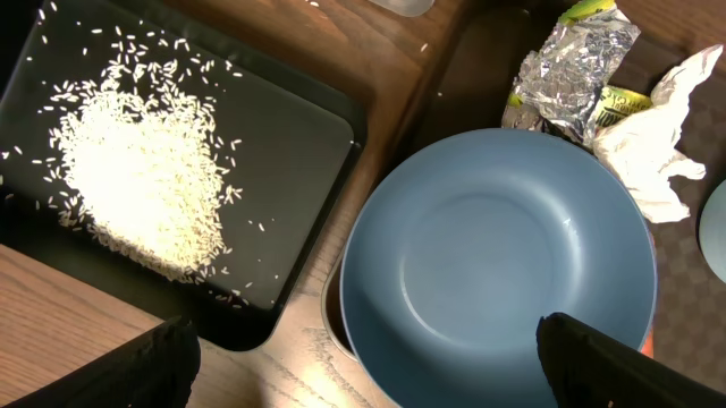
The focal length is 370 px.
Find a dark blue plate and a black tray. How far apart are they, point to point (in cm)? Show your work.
Dark blue plate: at (500, 239), depth ≈ 27.7 cm
Black tray: at (296, 120), depth ≈ 27.1 cm
Gap across the image ≈ 17.6 cm
Depth gap = 27.7 - 27.1 = 0.6 cm
Straight-line distance = √(gap across the image² + depth gap²) = √(17.6² + 0.6²) = 17.6 cm
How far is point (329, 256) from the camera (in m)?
0.28
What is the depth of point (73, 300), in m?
0.28
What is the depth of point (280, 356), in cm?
28.8
